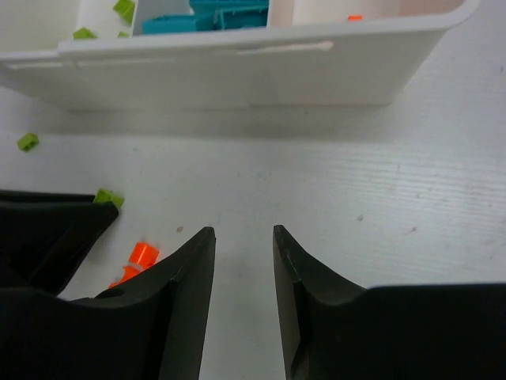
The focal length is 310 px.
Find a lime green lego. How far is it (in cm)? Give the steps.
Position in the image: (28, 142)
Edges: (19, 149), (37, 135)
Apparent size = √((37 − 19)² + (149 − 135)²) = 23 px
True size ≈ 1.9 cm
Depth = focal length × true size / apparent size = 310 × 1.9 / 23 = 25.6 cm
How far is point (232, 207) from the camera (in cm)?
22.7
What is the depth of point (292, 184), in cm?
21.8
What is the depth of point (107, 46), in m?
0.158
